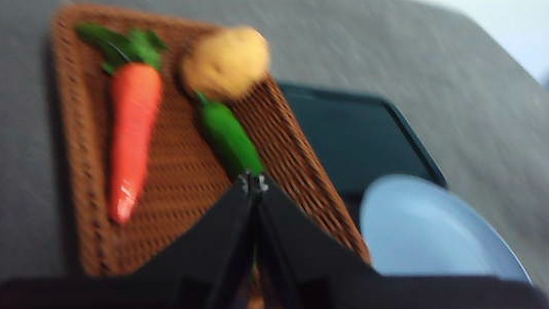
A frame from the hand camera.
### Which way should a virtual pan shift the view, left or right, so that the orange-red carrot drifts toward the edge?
Right.

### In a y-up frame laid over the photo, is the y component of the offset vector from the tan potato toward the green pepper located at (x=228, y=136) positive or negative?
Negative.

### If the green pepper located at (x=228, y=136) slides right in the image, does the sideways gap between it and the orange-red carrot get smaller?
No.

